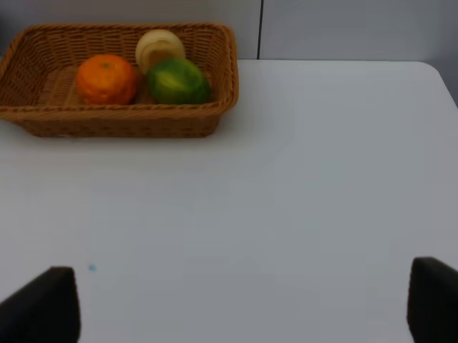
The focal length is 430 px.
[INFO] tool tip to the tan basket @ <118, 118> along axis: 36.9 centimetres
[INFO] the tan basket @ <118, 118> horizontal side vs hand: left
